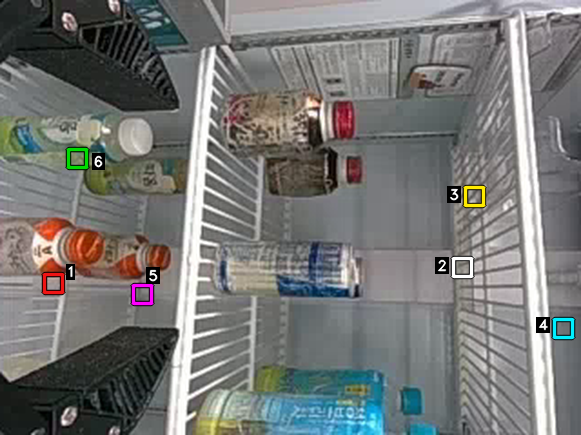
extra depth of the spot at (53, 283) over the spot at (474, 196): 9.4 cm
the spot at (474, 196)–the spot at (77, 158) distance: 48.6 cm
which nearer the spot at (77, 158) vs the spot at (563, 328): The spot at (77, 158)
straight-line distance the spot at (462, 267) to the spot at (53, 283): 60.3 cm
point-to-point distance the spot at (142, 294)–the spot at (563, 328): 70.0 cm
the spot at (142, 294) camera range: 73.4 cm
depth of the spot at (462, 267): 58.3 cm
